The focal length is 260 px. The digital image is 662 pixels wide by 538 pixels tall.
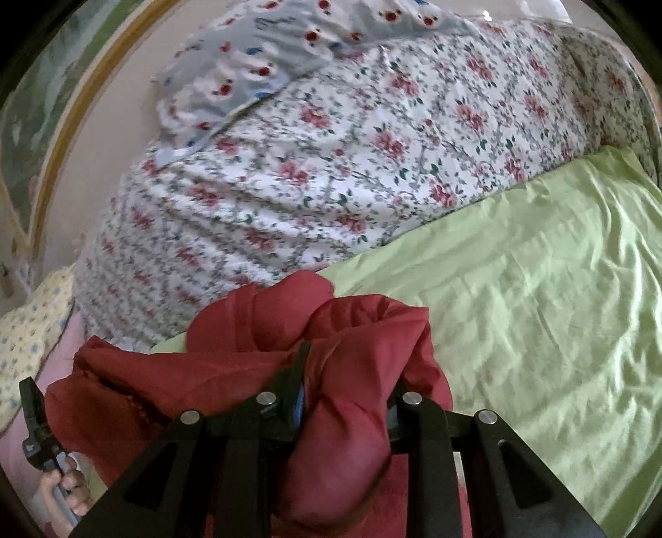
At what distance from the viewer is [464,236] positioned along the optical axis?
0.317 metres

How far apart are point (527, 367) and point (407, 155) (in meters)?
0.314

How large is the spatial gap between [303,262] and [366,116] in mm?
251

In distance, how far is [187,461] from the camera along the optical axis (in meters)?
0.048

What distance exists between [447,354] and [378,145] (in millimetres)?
291

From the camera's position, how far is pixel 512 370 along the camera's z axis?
0.184 metres

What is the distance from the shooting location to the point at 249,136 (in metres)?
0.323

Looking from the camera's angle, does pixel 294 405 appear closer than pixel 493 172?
Yes

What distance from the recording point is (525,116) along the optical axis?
0.268 meters

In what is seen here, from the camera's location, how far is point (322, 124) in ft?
1.041

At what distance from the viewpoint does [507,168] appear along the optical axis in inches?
12.22

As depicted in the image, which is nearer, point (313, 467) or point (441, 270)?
point (313, 467)

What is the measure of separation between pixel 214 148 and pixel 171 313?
1.194 ft

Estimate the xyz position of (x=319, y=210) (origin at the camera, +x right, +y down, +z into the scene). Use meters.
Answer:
(-0.023, -0.106, 0.357)

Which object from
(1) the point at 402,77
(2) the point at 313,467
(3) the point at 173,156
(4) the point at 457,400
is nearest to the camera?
(2) the point at 313,467

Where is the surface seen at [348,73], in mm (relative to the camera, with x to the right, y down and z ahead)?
(20, -319, 291)

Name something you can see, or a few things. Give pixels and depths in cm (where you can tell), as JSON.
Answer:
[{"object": "blue patterned pillow", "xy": [265, 62]}, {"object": "green sheet", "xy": [538, 290], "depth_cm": 21.6}]

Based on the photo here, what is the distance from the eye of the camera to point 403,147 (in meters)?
0.327
